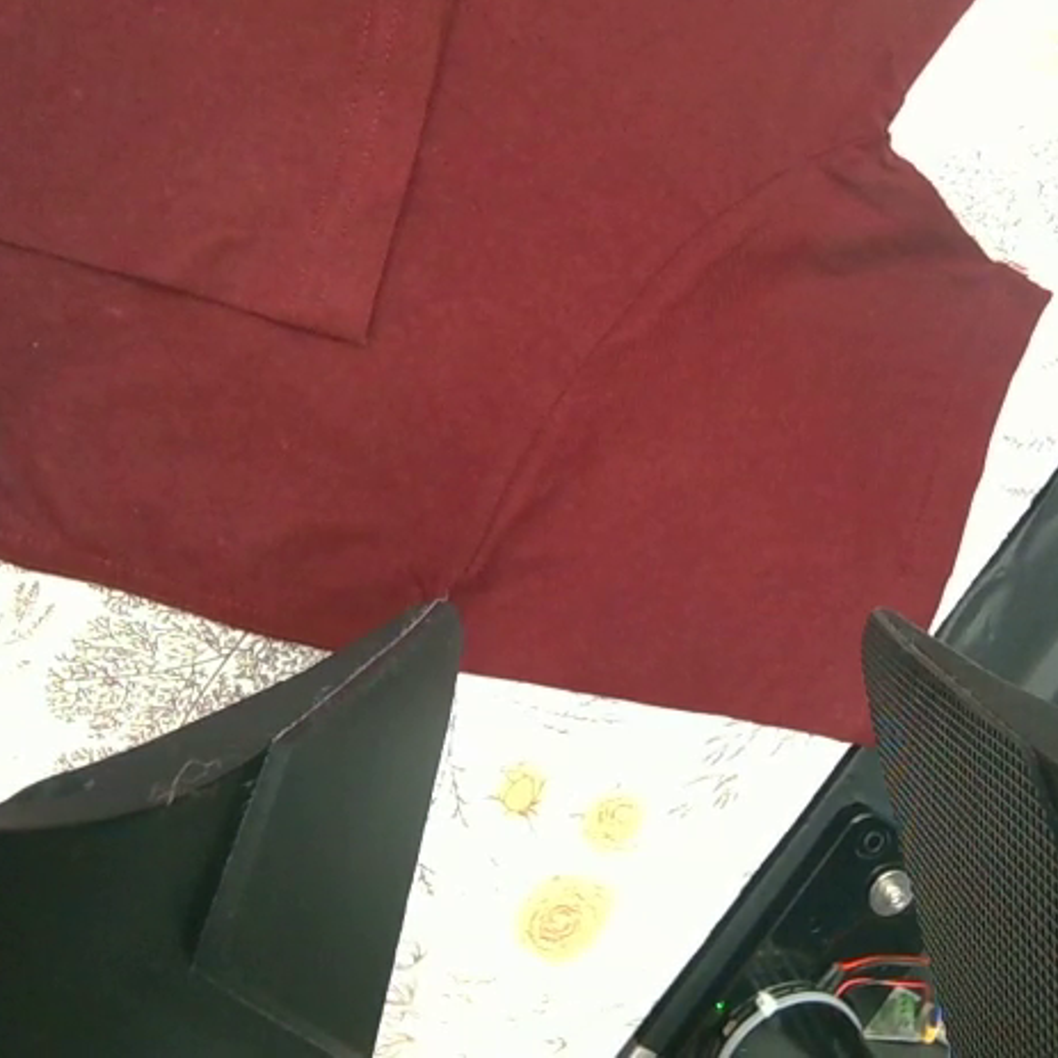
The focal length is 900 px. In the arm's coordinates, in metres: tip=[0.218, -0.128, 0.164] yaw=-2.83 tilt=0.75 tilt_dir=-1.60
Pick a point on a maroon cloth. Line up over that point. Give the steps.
Maroon cloth: at (529, 291)
Going straight down, the gripper lands at: (521, 496)
Error right in the picture ≈ 0.004 m
Error up in the picture ≈ 0.064 m
Picture right, in the arm's axes = (cos(yaw), sin(yaw)) = (cos(-2.83), sin(-2.83)) = (-0.952, -0.307)
Picture up, in the arm's axes = (-sin(yaw), cos(yaw)) = (0.307, -0.952)
Move = error right × picture right + error up × picture up = 0.004 × (-0.952, -0.307) + 0.064 × (0.307, -0.952) = (0.016, -0.062) m
Target = tip + move = (0.218, -0.128) + (0.016, -0.062) = (0.234, -0.190) m
Length of the move = √(0.016² + (-0.062)²) = 0.064 m
Lined up already (within 0.02 m)? 0.064 ≥ 0.02, so no
